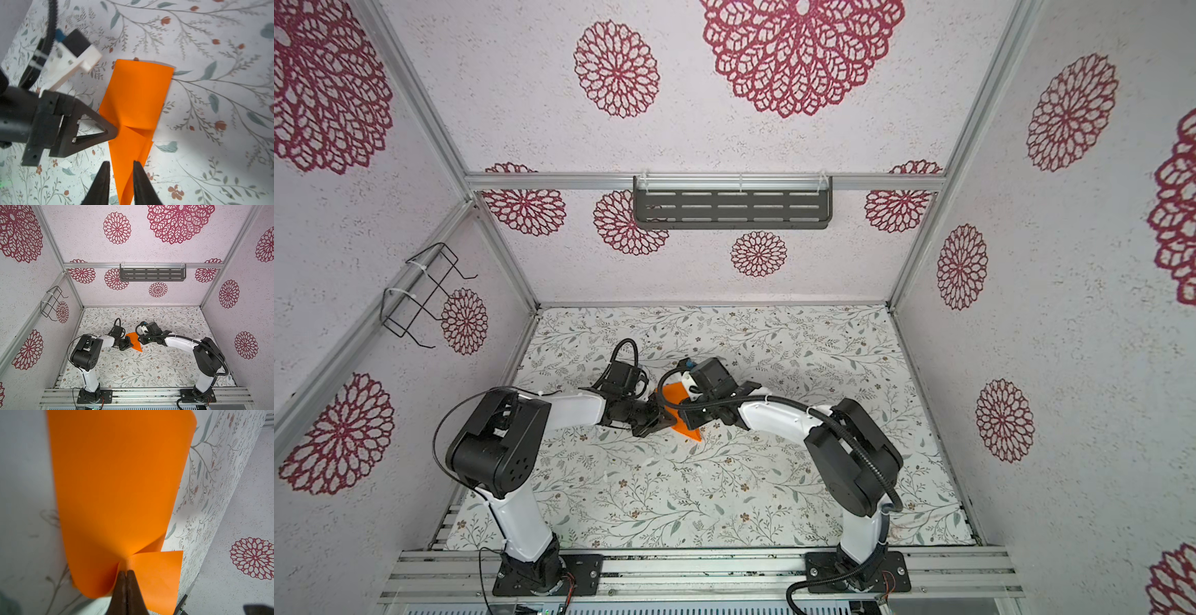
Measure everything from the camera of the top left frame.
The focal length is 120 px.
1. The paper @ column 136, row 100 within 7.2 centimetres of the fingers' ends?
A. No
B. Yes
A. No
